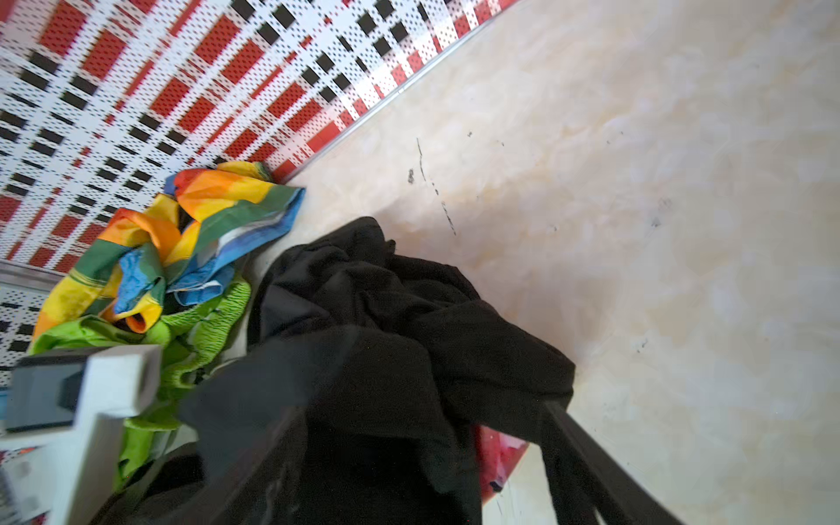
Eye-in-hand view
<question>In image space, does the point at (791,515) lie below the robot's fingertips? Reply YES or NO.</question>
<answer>YES.</answer>
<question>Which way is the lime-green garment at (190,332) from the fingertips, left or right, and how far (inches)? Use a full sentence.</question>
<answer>Laterally, the lime-green garment at (190,332) lies away from the gripper tips by 12.6 inches to the left.</answer>
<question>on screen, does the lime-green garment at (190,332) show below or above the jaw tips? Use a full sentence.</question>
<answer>In the picture, the lime-green garment at (190,332) is above the jaw tips.</answer>
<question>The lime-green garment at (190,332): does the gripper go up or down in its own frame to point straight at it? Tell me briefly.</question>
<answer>Move down.</answer>
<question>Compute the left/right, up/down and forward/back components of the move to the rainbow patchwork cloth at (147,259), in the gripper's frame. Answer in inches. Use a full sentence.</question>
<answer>You'd move 13.6 inches to the left, 3.2 inches down and 10.6 inches forward.</answer>
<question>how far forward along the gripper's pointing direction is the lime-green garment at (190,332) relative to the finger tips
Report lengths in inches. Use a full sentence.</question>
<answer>The forward distance from the fingertips along the approach axis to the lime-green garment at (190,332) is 10.2 inches.</answer>
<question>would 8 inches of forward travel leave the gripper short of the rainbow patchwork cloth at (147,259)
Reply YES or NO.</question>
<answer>YES</answer>
